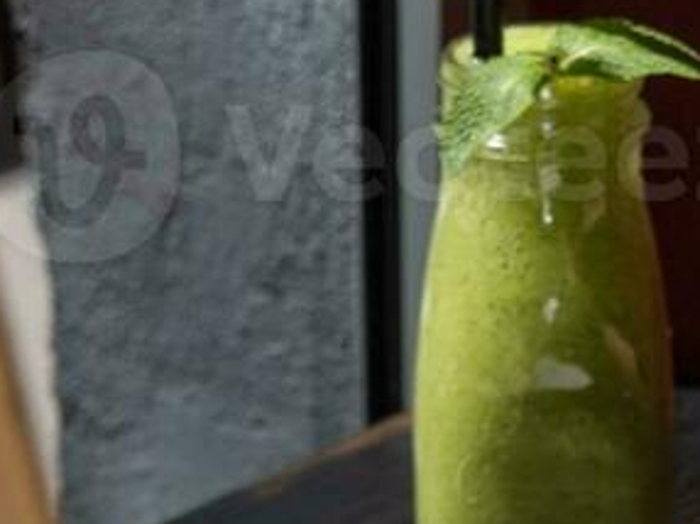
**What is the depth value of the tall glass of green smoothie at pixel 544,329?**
Somewhere near 882 millimeters.

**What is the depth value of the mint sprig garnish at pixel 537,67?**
Somewhere near 852 millimeters.

